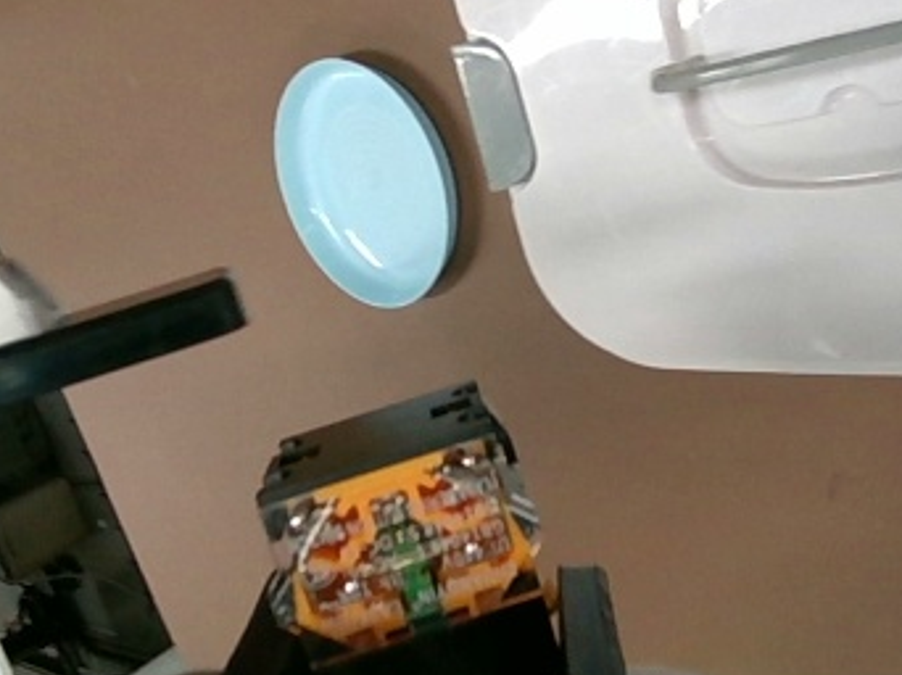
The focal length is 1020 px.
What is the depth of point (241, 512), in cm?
107.9
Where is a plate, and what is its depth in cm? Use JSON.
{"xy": [360, 154], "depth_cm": 73.6}
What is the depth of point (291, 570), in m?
0.136
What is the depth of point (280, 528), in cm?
13.7
